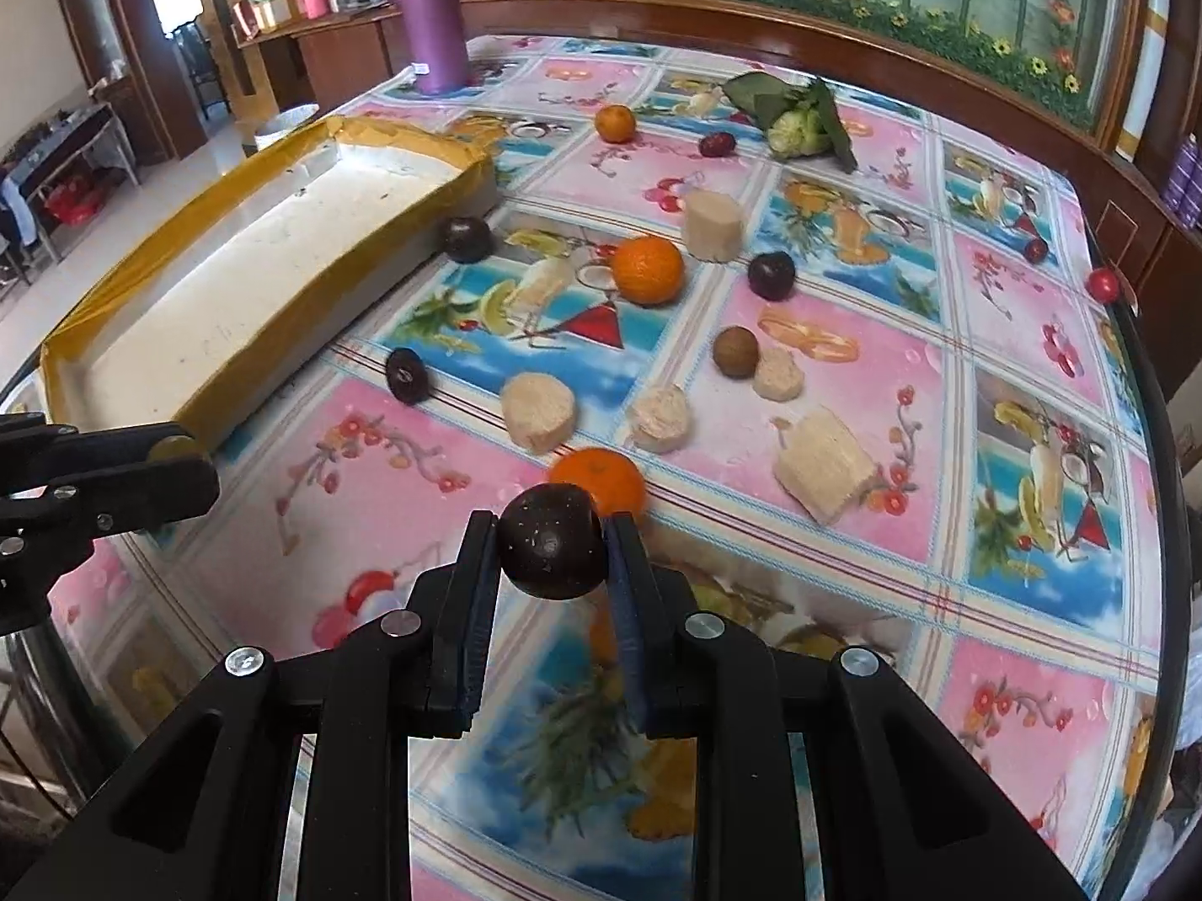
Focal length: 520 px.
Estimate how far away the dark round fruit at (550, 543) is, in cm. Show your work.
Actual size: about 2.7 cm
Opposite edges: (543, 484), (558, 601)
Size in pixels = sqrt((558 - 543)^2 + (601 - 484)^2) = 118 px
Depth = focal length * actual size / size in pixels = 520 * 2.7 / 118 = 11.9 cm
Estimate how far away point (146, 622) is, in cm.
15.7
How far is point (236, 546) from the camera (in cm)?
18.3
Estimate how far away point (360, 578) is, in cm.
17.4
